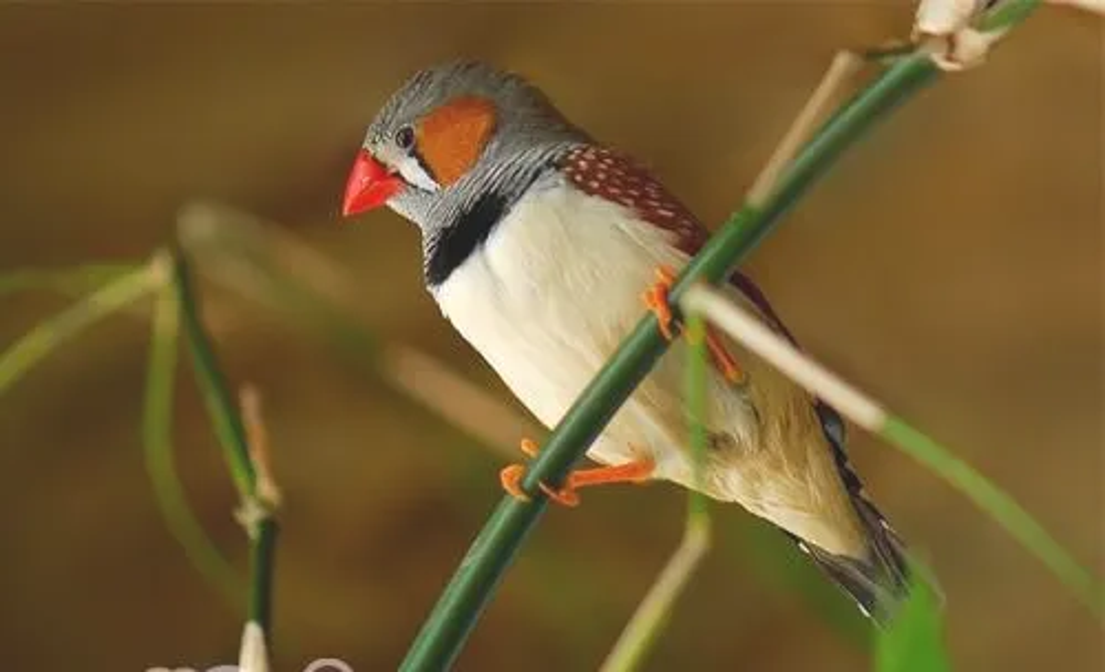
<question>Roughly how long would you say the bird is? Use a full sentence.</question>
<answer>Measured end to end, the bird is approximately 3.7 in.</answer>
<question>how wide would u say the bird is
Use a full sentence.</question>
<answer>From the image, the width of the bird is estimated at 1.7 in.</answer>
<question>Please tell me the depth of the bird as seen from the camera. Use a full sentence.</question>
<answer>The picture puts the bird at a depth of 13.4 in.</answer>
